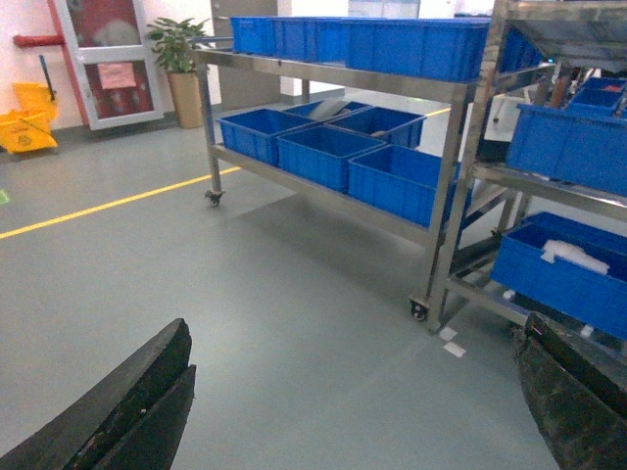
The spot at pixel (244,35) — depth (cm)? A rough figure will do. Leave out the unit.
200
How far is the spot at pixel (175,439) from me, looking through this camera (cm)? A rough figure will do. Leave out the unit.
9
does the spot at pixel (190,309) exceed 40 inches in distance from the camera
yes
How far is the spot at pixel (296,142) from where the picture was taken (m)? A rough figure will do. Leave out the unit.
2.00
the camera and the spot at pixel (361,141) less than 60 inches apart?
no
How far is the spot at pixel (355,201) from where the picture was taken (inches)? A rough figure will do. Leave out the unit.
65
